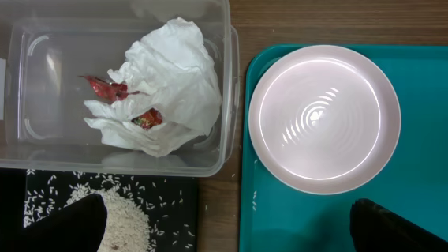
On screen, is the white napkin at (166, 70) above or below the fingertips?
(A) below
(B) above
B
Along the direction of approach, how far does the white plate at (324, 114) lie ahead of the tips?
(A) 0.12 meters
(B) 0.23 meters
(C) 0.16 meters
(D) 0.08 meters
B
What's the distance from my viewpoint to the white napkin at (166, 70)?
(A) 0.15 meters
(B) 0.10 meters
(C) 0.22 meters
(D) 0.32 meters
D
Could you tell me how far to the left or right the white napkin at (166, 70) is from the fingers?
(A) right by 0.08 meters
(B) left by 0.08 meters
B
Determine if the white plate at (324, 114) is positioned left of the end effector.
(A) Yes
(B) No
B
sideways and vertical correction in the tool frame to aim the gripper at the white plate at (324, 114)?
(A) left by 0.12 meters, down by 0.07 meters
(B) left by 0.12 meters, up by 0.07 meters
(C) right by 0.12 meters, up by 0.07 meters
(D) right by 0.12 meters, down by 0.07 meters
D
